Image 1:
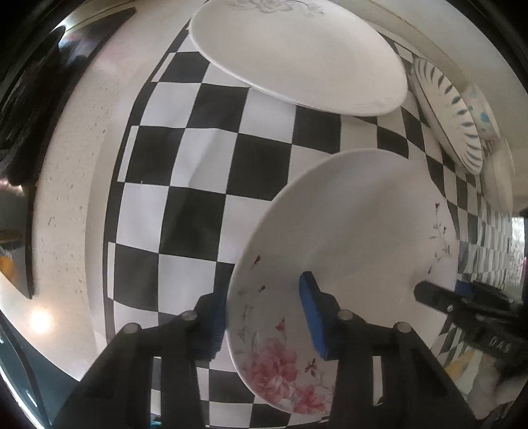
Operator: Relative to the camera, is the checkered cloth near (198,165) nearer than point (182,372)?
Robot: No
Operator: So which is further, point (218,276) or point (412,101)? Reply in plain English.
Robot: The more distant is point (412,101).
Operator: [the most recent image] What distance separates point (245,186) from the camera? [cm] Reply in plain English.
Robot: Estimated at 13.0 centimeters.
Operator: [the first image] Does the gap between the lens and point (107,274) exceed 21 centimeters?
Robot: No
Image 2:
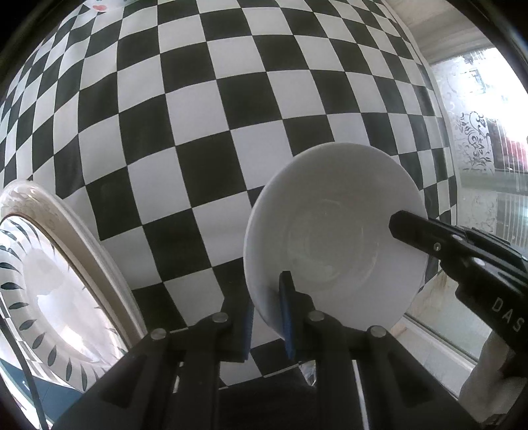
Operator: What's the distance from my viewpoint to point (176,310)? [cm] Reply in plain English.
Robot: Point (176,310) sits about 12.8 centimeters away.
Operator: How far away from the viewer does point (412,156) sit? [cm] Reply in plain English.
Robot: Looks like 15.3 centimeters.
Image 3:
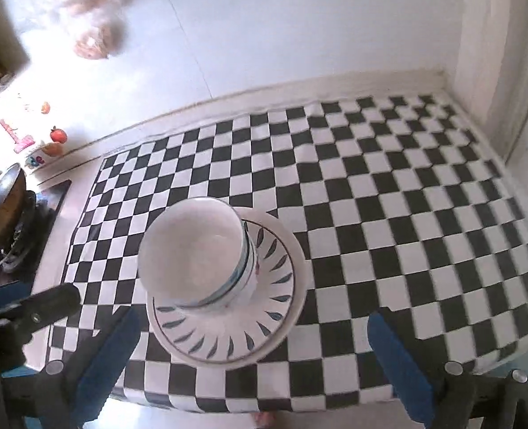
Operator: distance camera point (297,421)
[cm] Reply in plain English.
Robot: 80.4 centimeters from the camera.
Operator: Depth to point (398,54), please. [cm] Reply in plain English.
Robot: Roughly 46.5 centimeters.
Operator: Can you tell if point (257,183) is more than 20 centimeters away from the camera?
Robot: Yes
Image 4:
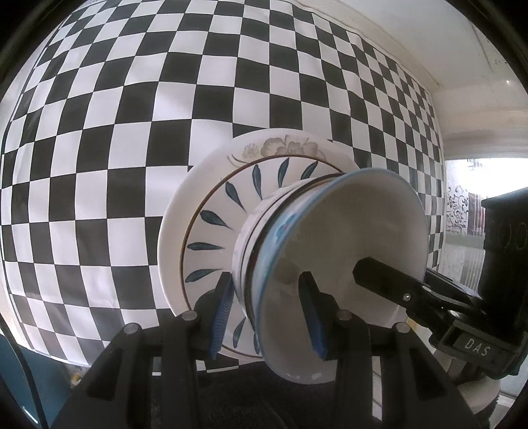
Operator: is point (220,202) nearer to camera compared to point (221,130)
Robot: Yes
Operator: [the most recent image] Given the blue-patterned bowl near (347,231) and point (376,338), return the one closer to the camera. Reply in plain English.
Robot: Going with point (376,338).
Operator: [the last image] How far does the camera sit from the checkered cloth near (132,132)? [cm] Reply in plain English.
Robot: It's about 13.0 centimeters away.
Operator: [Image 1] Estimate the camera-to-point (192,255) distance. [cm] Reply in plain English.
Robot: The depth is 12.4 centimeters.
